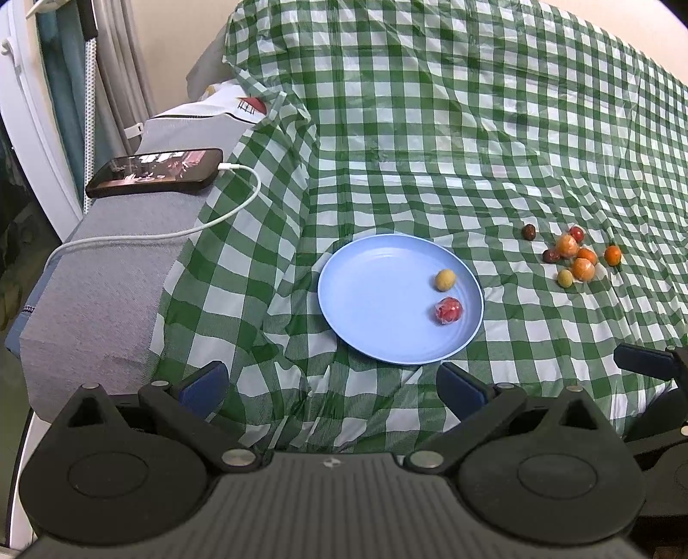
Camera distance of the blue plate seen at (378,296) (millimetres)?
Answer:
Looks like 392 mm.
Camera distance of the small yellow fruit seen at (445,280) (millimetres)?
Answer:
Looks like 389 mm.
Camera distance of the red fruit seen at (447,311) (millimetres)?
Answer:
Looks like 350 mm.
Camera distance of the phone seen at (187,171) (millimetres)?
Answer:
Looks like 296 mm.
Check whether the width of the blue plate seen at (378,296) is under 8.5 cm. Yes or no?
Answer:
No
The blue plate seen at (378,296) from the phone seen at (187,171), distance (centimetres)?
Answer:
26.5 cm or so.
